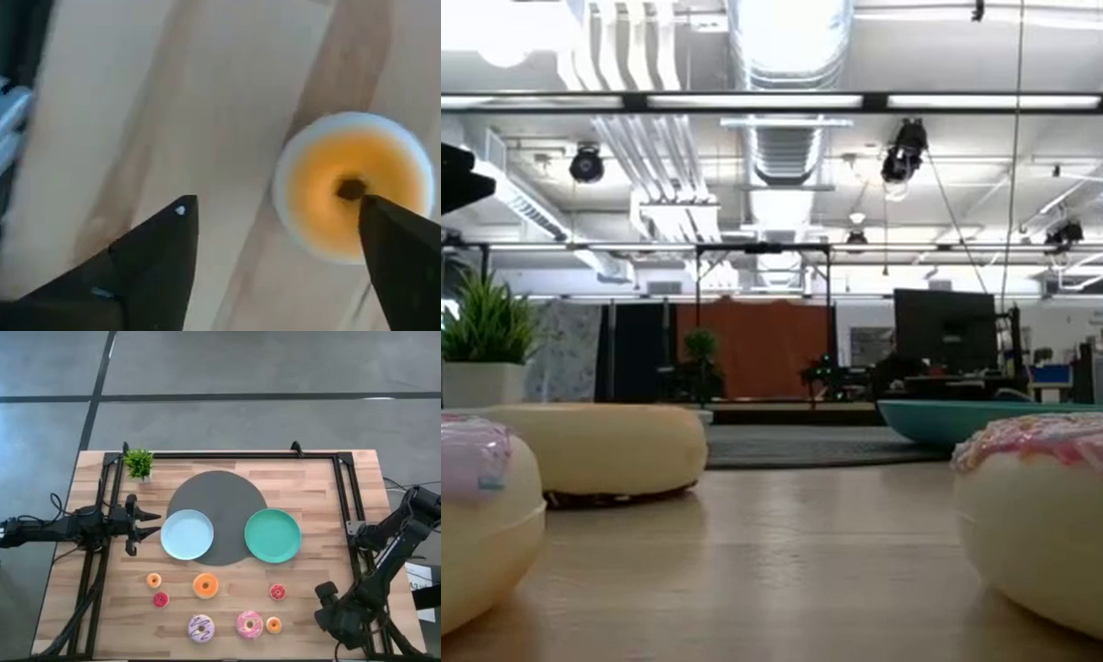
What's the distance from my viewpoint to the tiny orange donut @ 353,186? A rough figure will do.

Approx. 133 millimeters

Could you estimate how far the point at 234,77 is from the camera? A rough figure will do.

Approx. 141 millimeters

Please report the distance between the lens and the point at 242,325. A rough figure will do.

Approx. 164 millimeters

